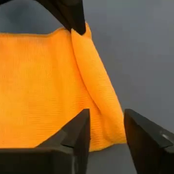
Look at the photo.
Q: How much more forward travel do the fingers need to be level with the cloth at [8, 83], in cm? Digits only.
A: 5.3
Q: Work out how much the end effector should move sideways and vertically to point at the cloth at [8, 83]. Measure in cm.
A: left by 9.5, up by 0.7
